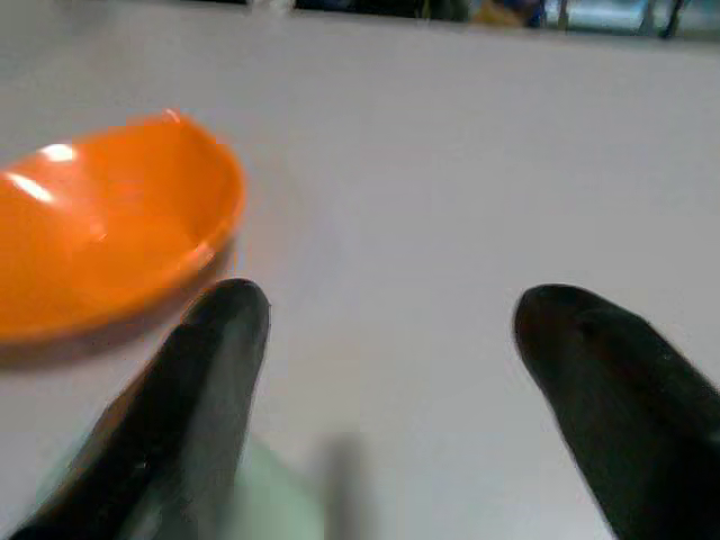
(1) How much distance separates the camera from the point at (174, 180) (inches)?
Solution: 12.8 in, roughly.
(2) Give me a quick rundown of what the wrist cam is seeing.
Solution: Two dark gripper fingers are open over a pale, mostly clear surface. There's a shiny orange bowl cut off by the frame edge and a blurry pale green item partly hidden behind one finger. The background at the top is dark and cluttered, with a brighter patch toward the right.
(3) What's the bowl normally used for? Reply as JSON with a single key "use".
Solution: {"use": "holding or serving food"}
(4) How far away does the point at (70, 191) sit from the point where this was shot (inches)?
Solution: The point at (70, 191) sits about 12.7 in away.
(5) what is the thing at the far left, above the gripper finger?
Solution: It's a glossy orange bowl.
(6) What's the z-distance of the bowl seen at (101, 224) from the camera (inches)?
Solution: Somewhere near 12.9 in.
